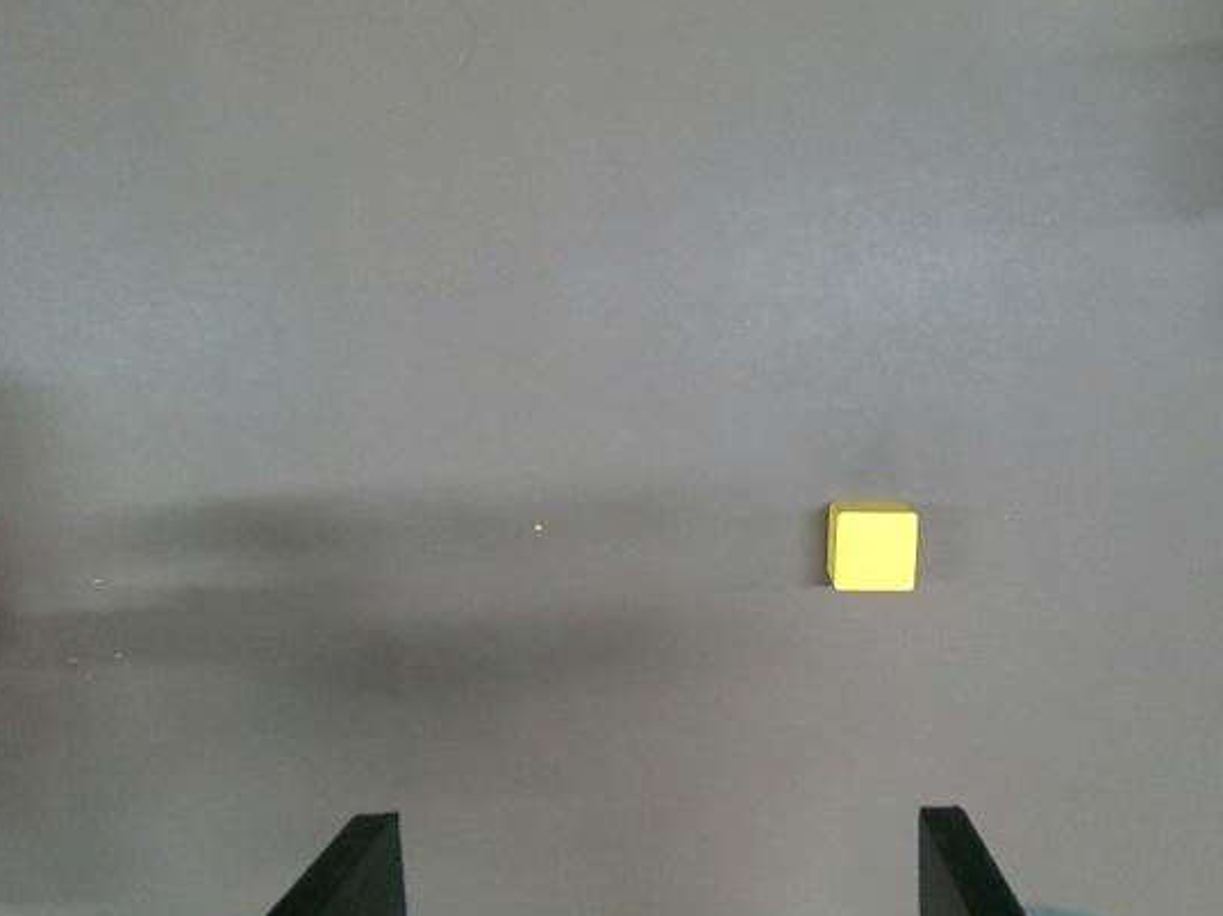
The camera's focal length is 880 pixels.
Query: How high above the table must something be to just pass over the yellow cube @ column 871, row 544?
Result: 4.2 cm
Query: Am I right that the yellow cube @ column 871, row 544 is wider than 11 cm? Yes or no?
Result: no
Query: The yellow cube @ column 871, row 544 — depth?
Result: 54.9 cm
